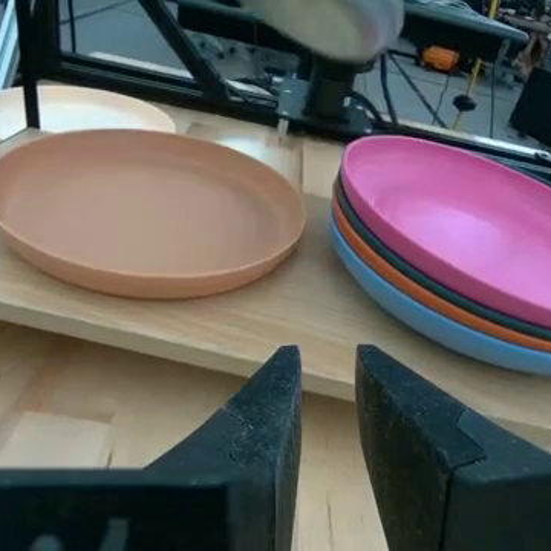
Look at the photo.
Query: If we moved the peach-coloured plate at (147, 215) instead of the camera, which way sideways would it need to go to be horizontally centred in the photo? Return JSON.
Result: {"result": "right"}
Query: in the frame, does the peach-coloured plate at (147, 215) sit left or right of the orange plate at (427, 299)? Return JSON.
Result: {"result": "left"}
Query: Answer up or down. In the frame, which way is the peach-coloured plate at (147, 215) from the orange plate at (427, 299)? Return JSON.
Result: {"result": "up"}
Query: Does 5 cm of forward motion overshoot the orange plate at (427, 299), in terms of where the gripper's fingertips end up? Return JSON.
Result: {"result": false}
